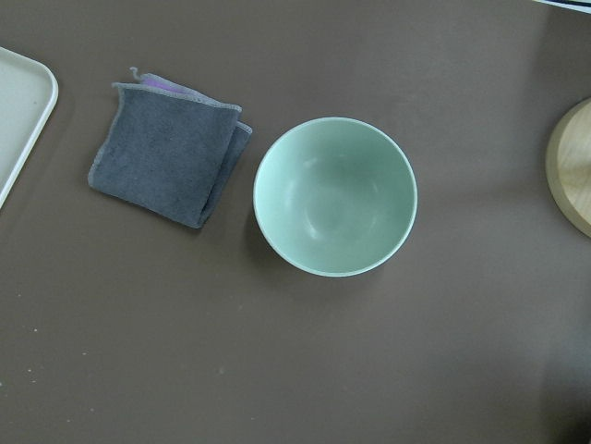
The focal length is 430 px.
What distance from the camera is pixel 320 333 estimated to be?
0.382 m

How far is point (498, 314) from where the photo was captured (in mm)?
369

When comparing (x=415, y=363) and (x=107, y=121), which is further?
(x=107, y=121)

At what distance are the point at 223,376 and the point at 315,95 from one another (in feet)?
0.913

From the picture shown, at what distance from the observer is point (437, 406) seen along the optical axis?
362 mm

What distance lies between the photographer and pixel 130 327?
0.401 m

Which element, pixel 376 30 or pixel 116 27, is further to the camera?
pixel 116 27

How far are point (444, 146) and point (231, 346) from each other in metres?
0.269

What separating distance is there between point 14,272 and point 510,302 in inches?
18.43

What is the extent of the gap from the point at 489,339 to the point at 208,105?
0.334 meters

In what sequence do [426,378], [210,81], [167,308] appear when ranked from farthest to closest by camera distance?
[210,81] > [167,308] > [426,378]

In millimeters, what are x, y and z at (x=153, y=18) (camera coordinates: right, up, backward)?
(-152, 215, -454)

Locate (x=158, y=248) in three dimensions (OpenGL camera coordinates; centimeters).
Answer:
(-13.3, -2.7, -41.1)

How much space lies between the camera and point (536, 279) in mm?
370

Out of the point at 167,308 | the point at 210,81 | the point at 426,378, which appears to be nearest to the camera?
the point at 426,378

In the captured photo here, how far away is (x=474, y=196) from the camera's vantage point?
0.386 m

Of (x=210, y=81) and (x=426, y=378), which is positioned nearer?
(x=426, y=378)

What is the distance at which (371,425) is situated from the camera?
1.198 feet

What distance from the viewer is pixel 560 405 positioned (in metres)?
0.352

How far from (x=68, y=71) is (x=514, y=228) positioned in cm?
47.0

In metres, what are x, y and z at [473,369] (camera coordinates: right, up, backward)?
(0.151, -0.127, -0.364)

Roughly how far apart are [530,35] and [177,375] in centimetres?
45.9

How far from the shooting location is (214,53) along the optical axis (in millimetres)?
438
